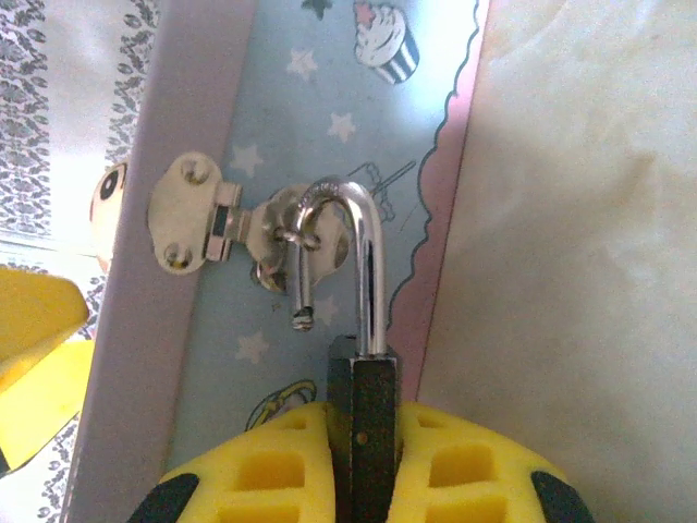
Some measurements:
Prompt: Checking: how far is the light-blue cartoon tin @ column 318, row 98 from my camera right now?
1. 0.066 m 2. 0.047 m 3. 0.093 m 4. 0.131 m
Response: 3.

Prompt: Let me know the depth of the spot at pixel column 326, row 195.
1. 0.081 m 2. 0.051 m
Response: 1.

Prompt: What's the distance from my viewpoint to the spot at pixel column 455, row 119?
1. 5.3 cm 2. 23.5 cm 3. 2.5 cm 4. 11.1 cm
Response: 4.

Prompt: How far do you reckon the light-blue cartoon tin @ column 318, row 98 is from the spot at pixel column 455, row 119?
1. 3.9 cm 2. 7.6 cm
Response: 1.

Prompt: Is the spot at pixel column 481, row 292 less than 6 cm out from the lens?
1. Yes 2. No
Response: 2.

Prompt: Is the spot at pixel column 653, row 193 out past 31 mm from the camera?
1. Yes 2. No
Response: 1.

